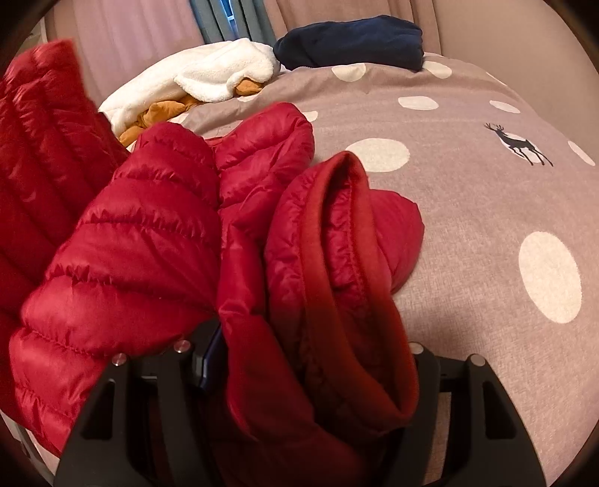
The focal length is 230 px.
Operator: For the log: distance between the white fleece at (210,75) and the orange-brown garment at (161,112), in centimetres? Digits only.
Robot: 15.5
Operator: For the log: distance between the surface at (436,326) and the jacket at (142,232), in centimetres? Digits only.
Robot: 16.0
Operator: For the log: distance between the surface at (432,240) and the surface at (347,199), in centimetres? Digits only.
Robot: 7.1
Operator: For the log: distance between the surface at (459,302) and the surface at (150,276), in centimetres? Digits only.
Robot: 15.8
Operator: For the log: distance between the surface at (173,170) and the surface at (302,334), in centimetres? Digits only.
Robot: 12.6
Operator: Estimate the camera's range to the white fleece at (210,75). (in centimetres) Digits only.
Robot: 38.2
